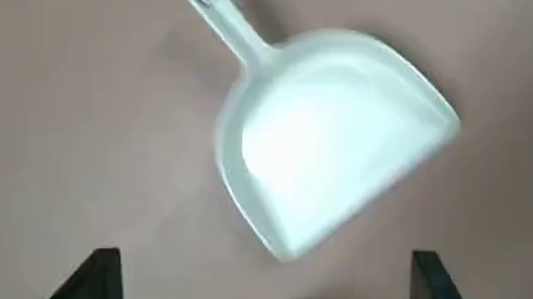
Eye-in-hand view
Question: Right or left: which way to slide the gripper toward the dustpan located at (324,129)? Reply in plain English.
Answer: Hmm, right.

Question: In gripper-forward terms, how far away is the dustpan located at (324,129) from the tips? Roughly is fine. Reply in plain English.
Answer: Close to 36 centimeters.

